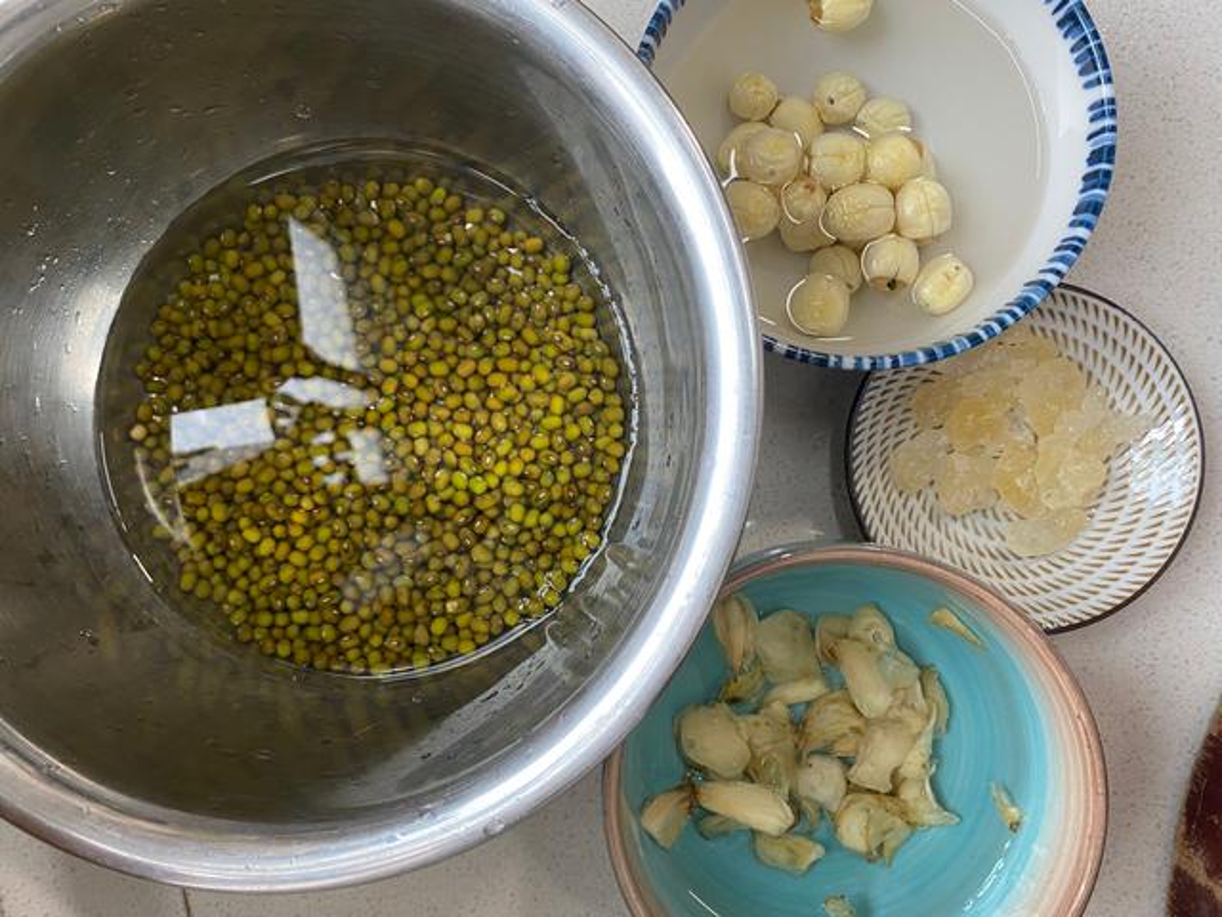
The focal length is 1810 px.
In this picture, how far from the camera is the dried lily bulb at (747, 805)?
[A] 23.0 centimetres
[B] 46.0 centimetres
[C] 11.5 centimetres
B
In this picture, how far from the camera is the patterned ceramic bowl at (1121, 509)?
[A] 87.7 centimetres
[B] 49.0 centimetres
B
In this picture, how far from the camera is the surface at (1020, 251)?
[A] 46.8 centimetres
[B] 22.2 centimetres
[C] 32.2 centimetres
A
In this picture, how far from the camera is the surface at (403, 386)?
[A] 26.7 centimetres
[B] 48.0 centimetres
B
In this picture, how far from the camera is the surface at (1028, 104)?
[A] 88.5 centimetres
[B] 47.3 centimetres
B
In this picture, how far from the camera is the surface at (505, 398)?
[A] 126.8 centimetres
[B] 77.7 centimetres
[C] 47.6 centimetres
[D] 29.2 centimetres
C
